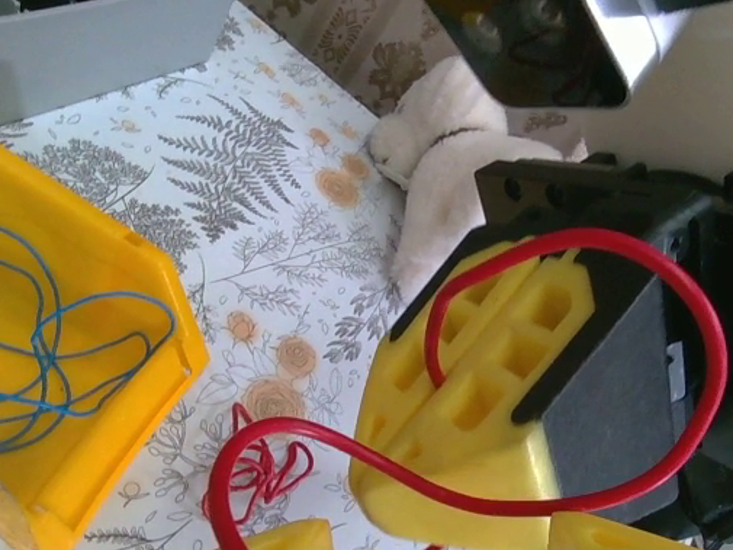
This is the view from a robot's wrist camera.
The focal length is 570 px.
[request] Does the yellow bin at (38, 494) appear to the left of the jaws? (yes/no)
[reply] Yes
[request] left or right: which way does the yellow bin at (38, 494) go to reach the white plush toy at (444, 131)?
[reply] right
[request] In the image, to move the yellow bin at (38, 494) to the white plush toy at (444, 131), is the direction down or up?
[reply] up
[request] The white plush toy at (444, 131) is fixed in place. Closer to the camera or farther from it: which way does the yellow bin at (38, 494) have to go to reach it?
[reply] farther
